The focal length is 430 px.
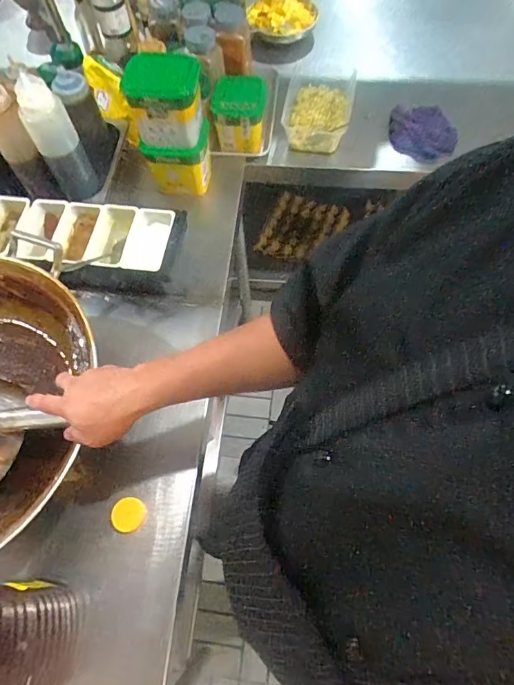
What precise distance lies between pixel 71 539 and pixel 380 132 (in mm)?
1035

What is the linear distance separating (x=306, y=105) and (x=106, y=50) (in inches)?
22.53

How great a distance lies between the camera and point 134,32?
41.31 inches

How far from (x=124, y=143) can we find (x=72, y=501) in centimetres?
77.2

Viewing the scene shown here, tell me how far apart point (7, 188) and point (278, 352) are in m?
0.757

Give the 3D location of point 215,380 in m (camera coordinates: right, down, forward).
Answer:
(-0.047, 0.043, 0.487)

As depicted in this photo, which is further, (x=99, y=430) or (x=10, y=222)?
(x=10, y=222)

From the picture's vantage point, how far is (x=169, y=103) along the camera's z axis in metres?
0.879

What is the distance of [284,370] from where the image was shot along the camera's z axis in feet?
1.599

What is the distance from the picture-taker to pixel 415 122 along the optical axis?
104.3 centimetres

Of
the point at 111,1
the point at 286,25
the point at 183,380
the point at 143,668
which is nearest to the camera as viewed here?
the point at 183,380

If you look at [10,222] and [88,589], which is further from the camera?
[10,222]

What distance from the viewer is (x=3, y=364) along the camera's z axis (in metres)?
0.731

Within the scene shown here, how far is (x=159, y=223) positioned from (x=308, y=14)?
824mm

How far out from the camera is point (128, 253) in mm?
811

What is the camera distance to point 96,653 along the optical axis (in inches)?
24.72

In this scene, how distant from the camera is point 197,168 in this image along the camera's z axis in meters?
1.123

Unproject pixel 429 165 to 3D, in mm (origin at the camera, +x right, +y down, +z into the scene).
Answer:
(445, -458, 1123)

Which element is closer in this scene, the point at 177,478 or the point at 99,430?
the point at 99,430

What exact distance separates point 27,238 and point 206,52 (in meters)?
0.692

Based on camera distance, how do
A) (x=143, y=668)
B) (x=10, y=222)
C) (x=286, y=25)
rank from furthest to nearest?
(x=286, y=25) → (x=10, y=222) → (x=143, y=668)

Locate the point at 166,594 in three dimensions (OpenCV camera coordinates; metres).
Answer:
(-0.140, 0.392, 0.677)

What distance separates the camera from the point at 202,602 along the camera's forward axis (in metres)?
1.287
